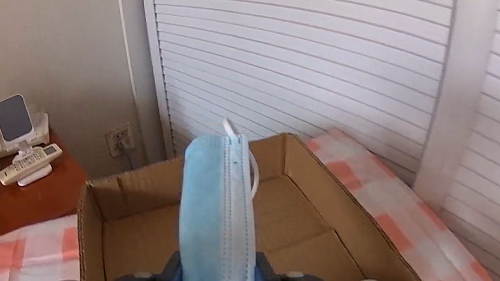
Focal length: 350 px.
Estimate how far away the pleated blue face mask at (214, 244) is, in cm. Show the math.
True size ~ 3.2 cm
Endpoints: (180, 245), (254, 244)
Apparent size = sqrt((254 - 180)**2 + (245 - 244)**2) = 74 px
Distance = focal length * true size / apparent size = 350 * 3.2 / 74 = 15.1 cm
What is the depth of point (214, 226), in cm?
15.1
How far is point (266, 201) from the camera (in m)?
0.412
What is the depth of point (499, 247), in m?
0.348
